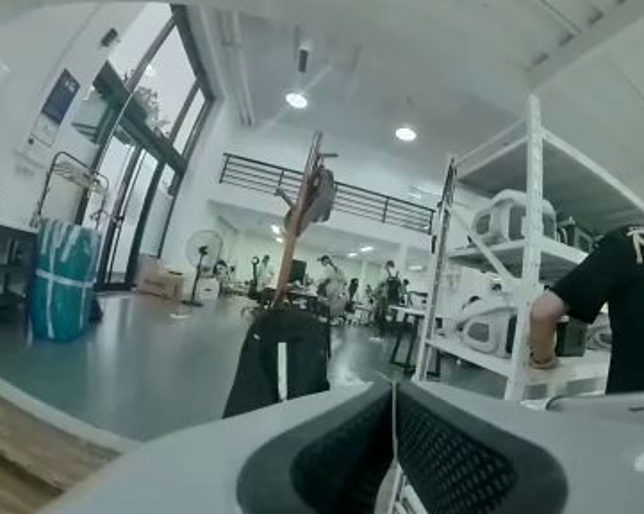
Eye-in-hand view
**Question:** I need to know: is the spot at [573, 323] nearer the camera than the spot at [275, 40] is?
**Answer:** yes

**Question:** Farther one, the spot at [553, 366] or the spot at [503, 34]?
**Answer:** spot at [503, 34]

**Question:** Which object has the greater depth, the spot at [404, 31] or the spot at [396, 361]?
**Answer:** spot at [396, 361]

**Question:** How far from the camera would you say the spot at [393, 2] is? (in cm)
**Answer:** 114.0

